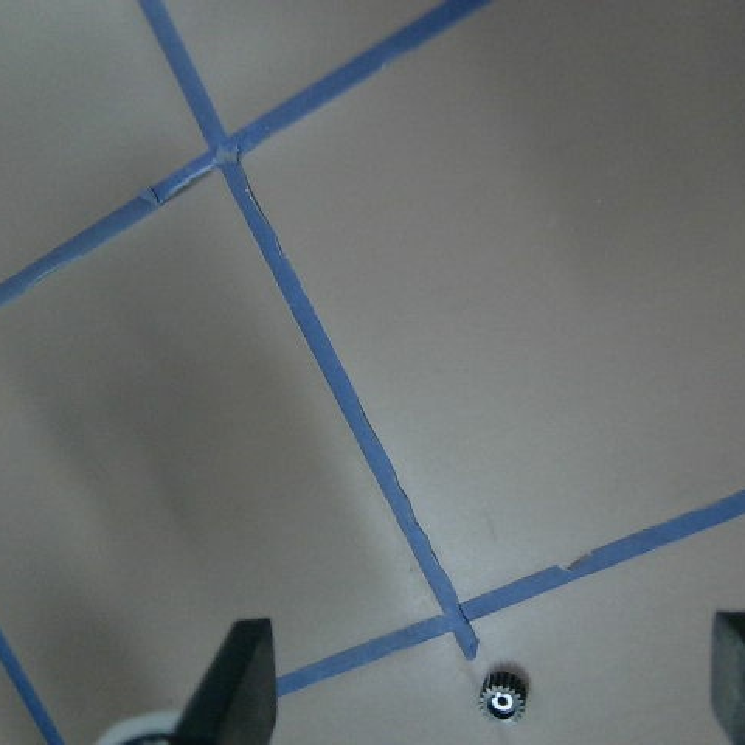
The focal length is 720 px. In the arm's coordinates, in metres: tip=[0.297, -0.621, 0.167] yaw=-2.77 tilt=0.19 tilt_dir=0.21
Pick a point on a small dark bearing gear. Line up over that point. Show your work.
Small dark bearing gear: at (502, 691)
Spot straight below the gripper: (532, 469)
Offset right in the image ≈ -0.016 m
Offset up in the image ≈ -0.107 m
Image right, in the arm's axes = (cos(yaw), sin(yaw)) = (cos(-2.77), sin(-2.77)) = (-0.932, -0.363)
Image up, in the arm's axes = (-sin(yaw), cos(yaw)) = (0.363, -0.932)
Move = offset right * image right + offset up * image up = -0.016 * (-0.932, -0.363) + (-0.107) * (0.363, -0.932) = (-0.024, 0.106) m
New position = tip + move = (0.297, -0.621) + (-0.024, 0.106) = (0.273, -0.515) m
Distance to move = sqrt((-0.024)^2 + 0.106^2) = 0.109 m
Lined up already (within 0.02 m)? 0.109 >= 0.02, so no
